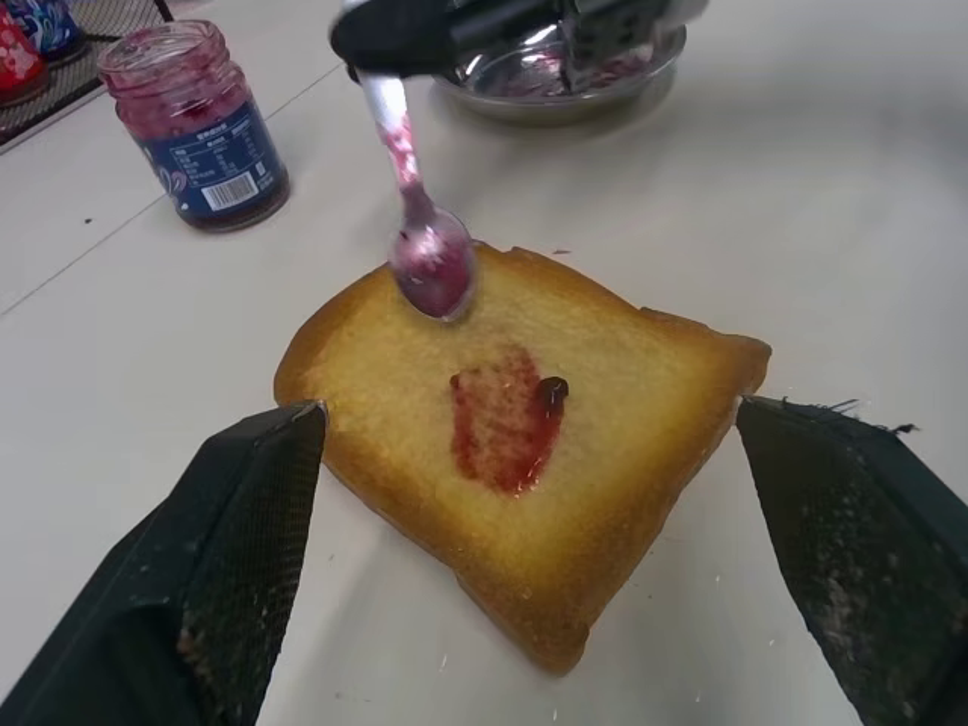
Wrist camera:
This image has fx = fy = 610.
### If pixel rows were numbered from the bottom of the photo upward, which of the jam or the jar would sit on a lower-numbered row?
the jam

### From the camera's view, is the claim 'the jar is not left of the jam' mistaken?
yes

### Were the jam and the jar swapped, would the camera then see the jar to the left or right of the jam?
right

